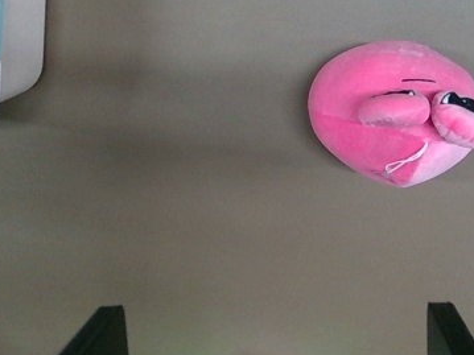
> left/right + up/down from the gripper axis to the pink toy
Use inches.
3.3 right, 1.7 up
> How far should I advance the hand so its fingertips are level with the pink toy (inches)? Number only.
10.9
